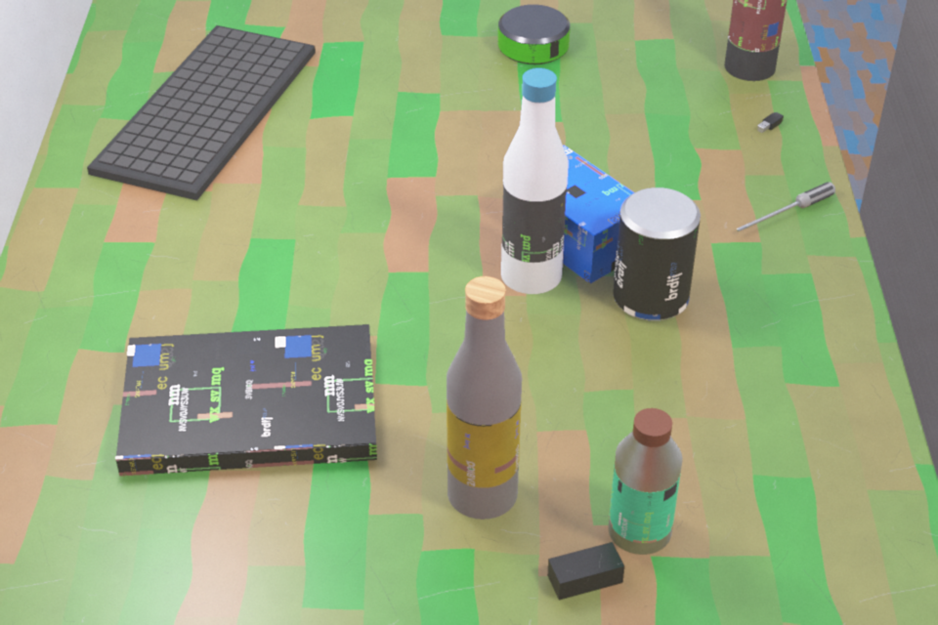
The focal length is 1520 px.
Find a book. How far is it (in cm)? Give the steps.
Location: (247, 400)
Endpoints: (121, 407), (373, 392)
Apparent span = √((373 − 121)² + (407 − 392)²) = 252 px
True span ≈ 22.2 cm
Depth = focal length × true span ÷ apparent span = 1520 × 22.2 ÷ 252 = 133.9 cm
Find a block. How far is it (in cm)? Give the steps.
Location: (585, 570)
Endpoints: (550, 580), (621, 561)
Apparent span = √((621 − 550)² + (580 − 561)²) = 73 px
True span ≈ 5.9 cm
Depth = focal length × true span ÷ apparent span = 1520 × 5.9 ÷ 73 = 122.8 cm
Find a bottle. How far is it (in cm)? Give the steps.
Location: (484, 409)
Endpoints: (447, 397), (521, 397)
Apparent span = 521 − 447 = 74 px
True span ≈ 5.8 cm
Depth = focal length × true span ÷ apparent span = 1520 × 5.8 ÷ 74 = 119.1 cm
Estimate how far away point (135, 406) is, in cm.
134.2
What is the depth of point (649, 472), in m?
1.186
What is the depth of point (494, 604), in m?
1.211
